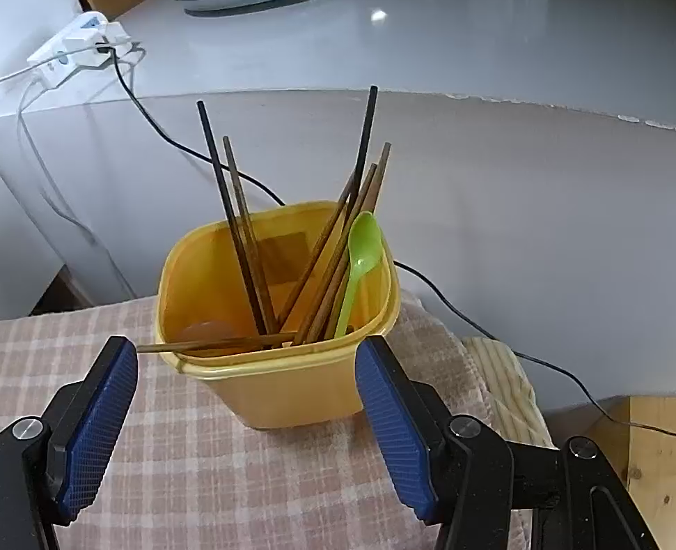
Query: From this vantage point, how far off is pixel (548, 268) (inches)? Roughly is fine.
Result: About 15 in.
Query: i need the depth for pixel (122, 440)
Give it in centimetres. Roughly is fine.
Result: Close to 32 cm.
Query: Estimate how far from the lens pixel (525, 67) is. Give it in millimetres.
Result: I'd estimate 286 mm.
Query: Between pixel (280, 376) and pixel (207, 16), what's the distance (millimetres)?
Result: Straight line: 473 mm.
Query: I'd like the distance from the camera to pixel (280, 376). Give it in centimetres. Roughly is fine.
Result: Pixel (280, 376) sits about 24 cm away.
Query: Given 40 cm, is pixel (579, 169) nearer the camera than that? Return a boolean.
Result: True
